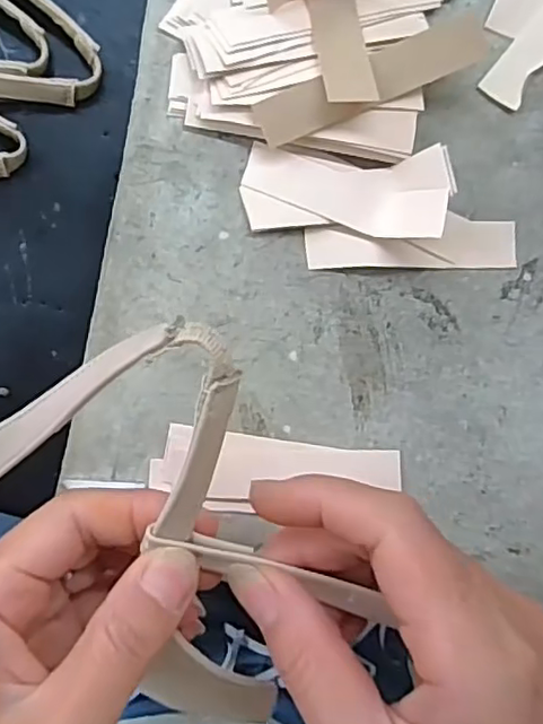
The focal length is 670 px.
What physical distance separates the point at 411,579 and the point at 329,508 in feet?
0.085

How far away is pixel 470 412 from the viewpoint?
26.7cm

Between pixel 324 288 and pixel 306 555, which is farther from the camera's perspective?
pixel 324 288

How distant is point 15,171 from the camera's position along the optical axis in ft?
0.851

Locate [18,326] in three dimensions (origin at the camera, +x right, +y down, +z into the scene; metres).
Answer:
(-0.102, -0.015, 0.261)

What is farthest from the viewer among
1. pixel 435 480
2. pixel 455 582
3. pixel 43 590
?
pixel 435 480

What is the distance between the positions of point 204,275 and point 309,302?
41 millimetres

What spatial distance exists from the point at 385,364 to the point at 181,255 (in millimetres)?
89

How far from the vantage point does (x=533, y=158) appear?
0.268 m

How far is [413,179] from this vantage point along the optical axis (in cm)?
24.6

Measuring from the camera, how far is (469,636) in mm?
157

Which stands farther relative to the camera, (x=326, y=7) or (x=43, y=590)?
(x=326, y=7)

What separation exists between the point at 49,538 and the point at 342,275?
14.1 cm

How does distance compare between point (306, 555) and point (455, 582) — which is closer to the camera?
point (455, 582)

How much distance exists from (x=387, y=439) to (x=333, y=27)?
0.156 metres

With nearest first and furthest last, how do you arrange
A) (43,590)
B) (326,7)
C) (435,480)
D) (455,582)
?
(455,582), (43,590), (326,7), (435,480)

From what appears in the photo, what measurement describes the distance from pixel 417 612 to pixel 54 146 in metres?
0.218

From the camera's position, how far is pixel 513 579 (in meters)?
0.272

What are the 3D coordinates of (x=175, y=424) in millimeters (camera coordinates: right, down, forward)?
(-36, 22, 250)

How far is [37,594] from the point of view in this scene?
0.183 metres

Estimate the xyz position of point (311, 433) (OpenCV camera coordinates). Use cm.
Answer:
(1.4, 2.6, 25.9)

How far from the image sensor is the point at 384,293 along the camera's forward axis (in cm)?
26.0

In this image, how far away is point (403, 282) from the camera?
0.857ft
